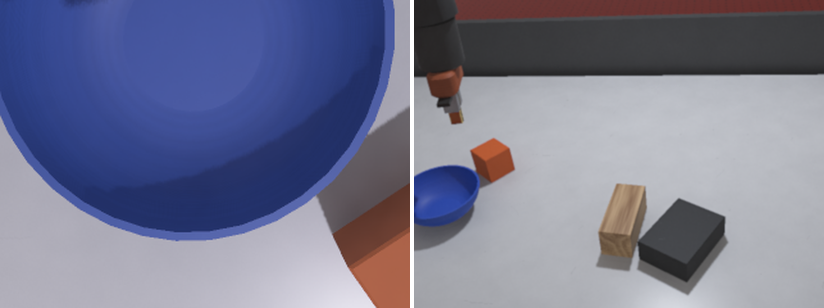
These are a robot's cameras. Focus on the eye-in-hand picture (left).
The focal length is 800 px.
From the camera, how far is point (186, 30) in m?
0.298

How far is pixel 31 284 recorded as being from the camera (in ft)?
1.043

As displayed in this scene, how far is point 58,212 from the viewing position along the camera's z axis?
31.4cm

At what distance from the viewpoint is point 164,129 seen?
11.91 inches

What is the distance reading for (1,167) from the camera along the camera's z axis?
312mm

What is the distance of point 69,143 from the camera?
284 mm

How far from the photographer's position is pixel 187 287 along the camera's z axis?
12.40 inches

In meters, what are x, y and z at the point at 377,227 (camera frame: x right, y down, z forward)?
(0.060, 0.026, 0.280)

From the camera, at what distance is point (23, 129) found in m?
0.269

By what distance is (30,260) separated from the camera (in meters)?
0.317
